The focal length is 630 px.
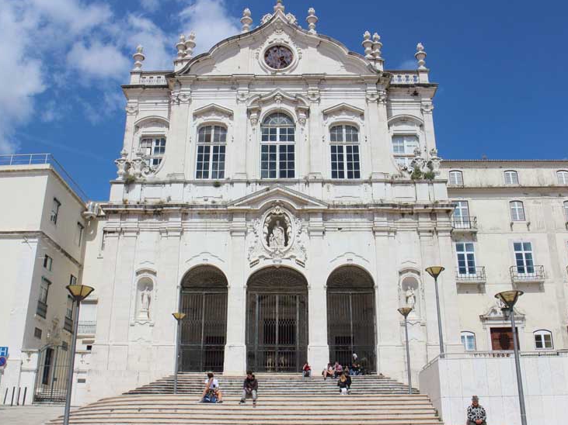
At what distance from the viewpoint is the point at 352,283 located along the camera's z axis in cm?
2669

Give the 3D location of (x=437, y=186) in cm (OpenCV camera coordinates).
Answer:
(657, -111, 2721)

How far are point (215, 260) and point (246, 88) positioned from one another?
832cm

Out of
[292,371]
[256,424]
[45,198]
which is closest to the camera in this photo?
[256,424]

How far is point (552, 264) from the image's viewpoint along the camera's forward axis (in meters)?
32.6

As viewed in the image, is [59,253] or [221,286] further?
[59,253]

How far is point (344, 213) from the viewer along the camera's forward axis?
26.6 m

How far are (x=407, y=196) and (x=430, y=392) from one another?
32.4ft

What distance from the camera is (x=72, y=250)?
34319 millimetres

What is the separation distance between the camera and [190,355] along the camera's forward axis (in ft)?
82.8

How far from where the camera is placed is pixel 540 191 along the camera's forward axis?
33997 millimetres

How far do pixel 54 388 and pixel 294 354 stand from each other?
12147mm

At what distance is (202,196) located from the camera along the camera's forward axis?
27131 millimetres

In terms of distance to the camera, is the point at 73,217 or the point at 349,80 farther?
the point at 73,217

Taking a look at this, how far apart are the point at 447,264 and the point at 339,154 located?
22.1 feet

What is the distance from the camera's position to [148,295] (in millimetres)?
25904

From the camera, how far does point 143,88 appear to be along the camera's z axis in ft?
98.3

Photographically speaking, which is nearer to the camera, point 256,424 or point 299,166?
point 256,424

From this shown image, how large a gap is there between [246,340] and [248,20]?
15654 mm

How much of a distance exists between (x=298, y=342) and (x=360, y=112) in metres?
10.7

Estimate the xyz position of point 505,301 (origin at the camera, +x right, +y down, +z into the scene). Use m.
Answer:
(5.14, 2.07, 14.83)

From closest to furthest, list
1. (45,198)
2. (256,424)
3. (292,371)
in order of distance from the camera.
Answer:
(256,424)
(292,371)
(45,198)

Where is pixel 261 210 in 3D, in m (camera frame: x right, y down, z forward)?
(-0.95, -0.08, 26.49)
